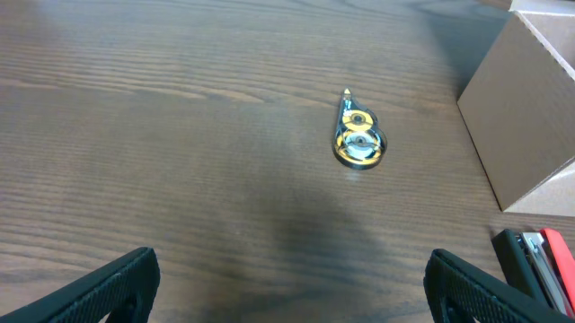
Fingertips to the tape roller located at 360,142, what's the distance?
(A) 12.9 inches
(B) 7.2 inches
(B) 7.2 inches
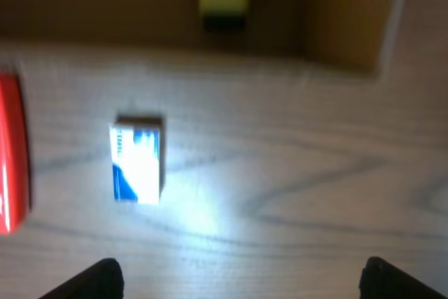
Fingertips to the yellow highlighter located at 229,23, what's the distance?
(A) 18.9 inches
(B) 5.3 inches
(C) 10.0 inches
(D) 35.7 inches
(B) 5.3 inches
